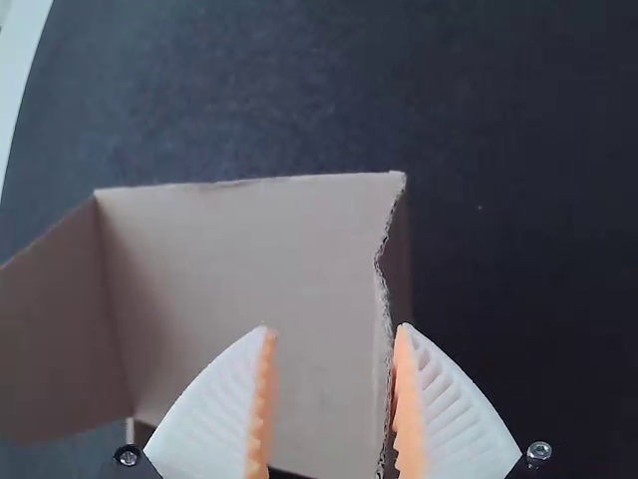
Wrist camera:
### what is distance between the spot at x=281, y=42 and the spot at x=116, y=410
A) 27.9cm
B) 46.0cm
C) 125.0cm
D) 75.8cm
A) 27.9cm

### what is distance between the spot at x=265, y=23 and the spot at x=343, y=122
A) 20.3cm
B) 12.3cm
B) 12.3cm

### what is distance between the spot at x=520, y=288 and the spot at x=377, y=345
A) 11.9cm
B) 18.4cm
A) 11.9cm

